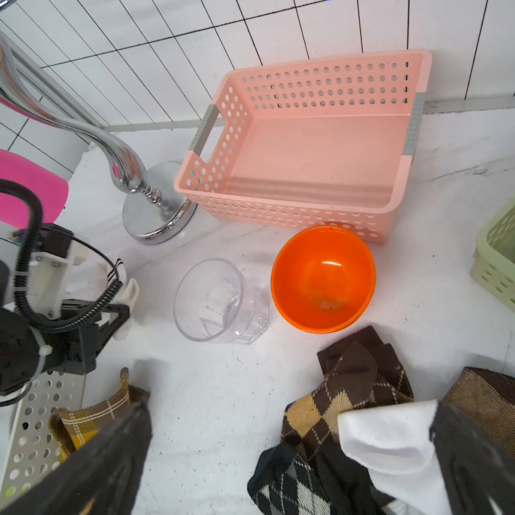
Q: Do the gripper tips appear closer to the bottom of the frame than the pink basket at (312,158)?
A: Yes.
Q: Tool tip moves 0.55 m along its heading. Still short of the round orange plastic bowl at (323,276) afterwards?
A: no
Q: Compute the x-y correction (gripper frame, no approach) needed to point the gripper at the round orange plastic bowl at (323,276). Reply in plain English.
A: To center the round orange plastic bowl at (323,276) on the tool axis, the gripper moves 0.036 m to the right and 0.084 m down.
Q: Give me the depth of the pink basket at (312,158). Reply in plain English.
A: The depth is 0.437 m.
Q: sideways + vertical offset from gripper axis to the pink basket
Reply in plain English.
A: Jog 0.029 m to the right and 0.018 m up.
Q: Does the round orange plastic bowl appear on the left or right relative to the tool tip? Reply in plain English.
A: That's right.
